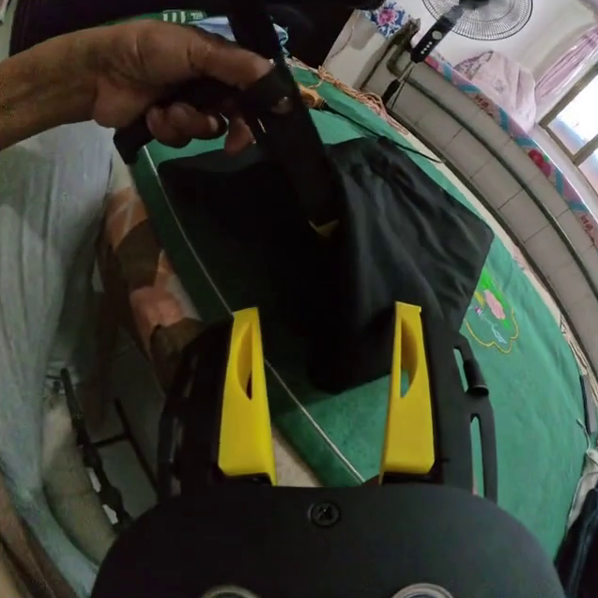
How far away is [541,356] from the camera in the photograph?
16.69 inches

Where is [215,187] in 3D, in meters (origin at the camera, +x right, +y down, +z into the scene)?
(-0.093, -0.122, 0.270)

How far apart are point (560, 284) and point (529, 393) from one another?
1192 mm

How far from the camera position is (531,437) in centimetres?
29.4

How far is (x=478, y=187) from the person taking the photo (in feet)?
3.693

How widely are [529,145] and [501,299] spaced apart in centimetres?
107.8

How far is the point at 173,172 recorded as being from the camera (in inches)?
10.40

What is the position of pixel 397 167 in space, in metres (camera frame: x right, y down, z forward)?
(0.196, -0.274, 0.481)

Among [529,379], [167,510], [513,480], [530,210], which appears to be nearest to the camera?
[167,510]

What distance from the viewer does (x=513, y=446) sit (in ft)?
0.897

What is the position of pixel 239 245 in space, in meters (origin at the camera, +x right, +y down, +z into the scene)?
(-0.059, -0.052, 0.254)

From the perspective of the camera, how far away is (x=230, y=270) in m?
0.242

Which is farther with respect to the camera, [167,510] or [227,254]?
[227,254]

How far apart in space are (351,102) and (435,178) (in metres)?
0.368

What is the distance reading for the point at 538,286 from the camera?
653 millimetres

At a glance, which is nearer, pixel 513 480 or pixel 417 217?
pixel 513 480

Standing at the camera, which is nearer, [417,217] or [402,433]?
[402,433]

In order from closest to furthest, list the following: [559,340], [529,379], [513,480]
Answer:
[513,480], [529,379], [559,340]

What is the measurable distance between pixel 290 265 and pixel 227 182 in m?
0.121

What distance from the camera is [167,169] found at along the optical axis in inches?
10.33

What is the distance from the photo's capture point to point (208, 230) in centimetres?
25.1

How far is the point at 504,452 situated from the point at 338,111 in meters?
0.841

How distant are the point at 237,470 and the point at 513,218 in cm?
158.0
